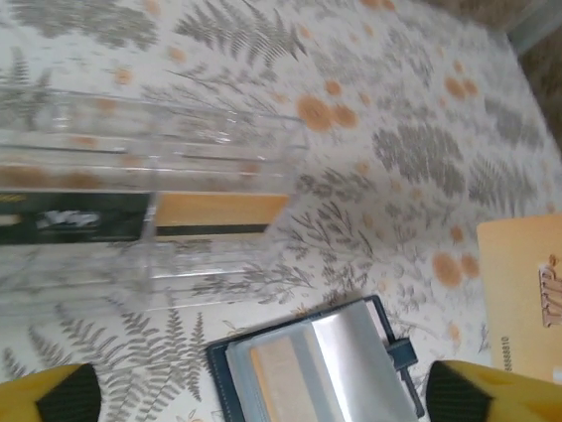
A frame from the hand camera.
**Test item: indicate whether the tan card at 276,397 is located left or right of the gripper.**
right

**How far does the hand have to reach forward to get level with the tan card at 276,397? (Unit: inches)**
5.1 inches

